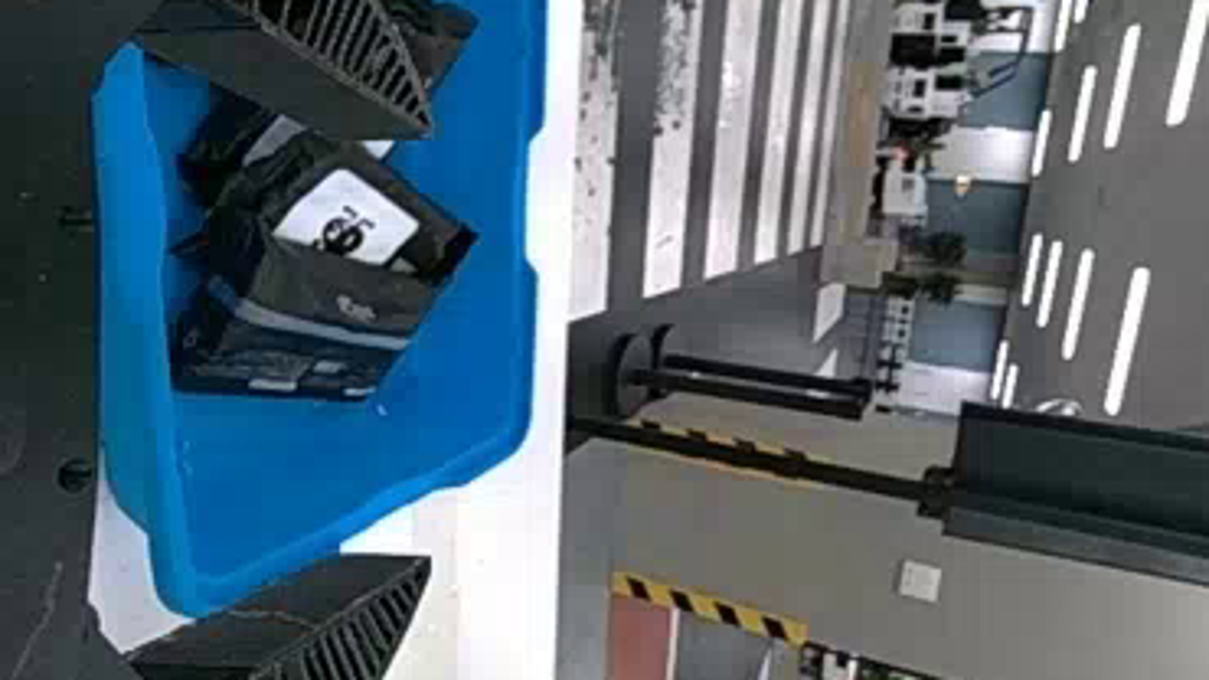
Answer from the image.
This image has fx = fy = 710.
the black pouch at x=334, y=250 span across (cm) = 10.6
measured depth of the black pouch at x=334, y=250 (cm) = 34.5
